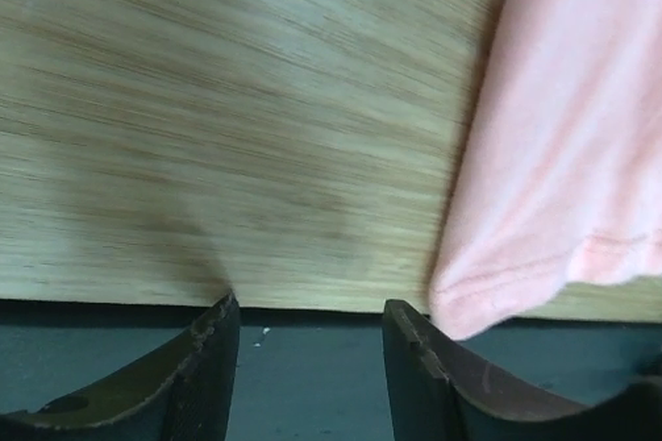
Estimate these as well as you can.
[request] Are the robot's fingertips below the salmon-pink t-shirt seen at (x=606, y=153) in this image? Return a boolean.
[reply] True.
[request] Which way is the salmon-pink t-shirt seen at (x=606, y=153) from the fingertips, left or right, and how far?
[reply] About 9 centimeters right.
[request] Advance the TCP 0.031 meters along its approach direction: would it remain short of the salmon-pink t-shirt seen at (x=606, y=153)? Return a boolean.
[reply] True
